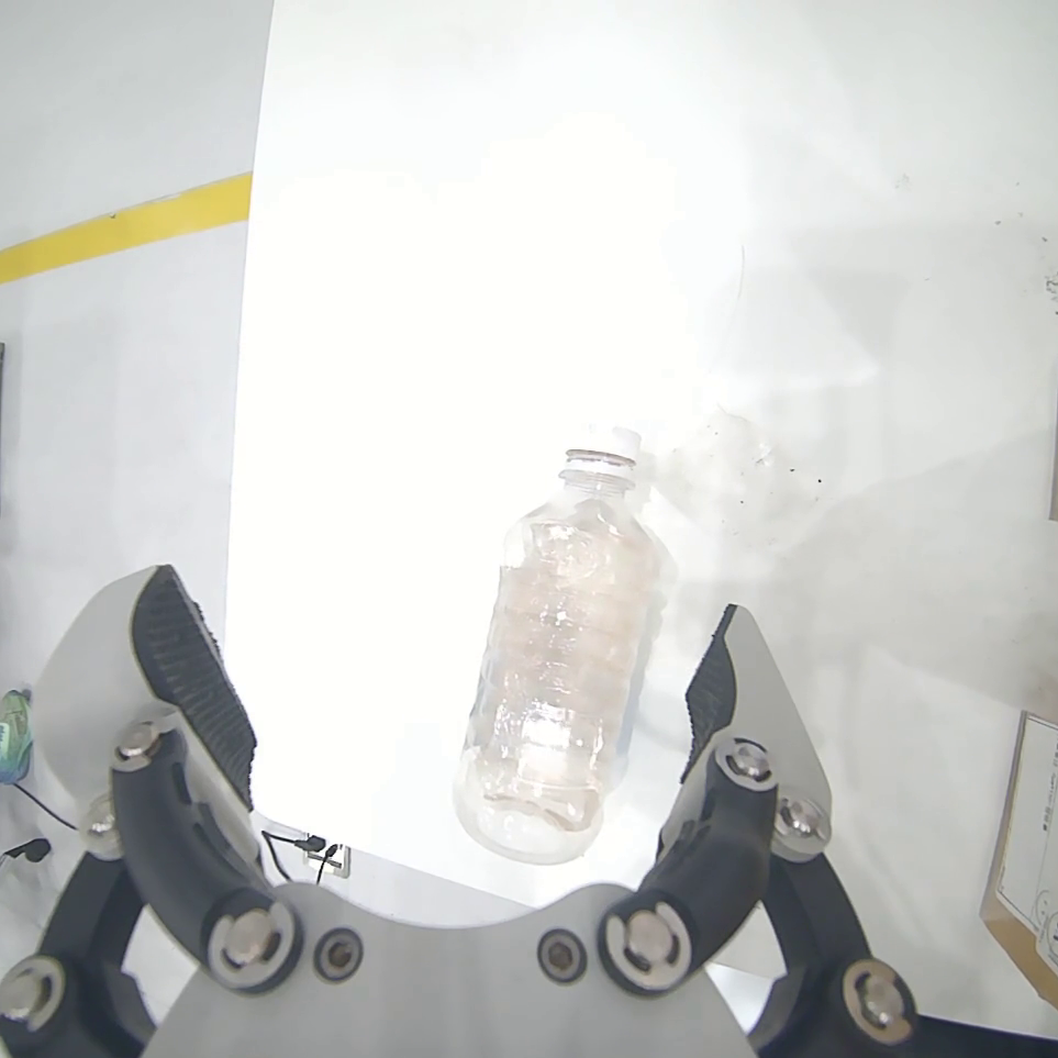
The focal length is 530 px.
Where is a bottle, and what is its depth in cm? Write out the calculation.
Location: (579, 561)
Opposite edges: (519, 860), (607, 431)
Apparent span = √((607 - 519)² + (860 - 431)²) = 438 px
Actual span ≈ 18.0 cm
Depth = focal length · actual span / apparent span = 530 · 18.0 / 438 = 21.8 cm
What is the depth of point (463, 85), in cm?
26.6
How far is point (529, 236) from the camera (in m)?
0.259
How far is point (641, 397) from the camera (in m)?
0.244
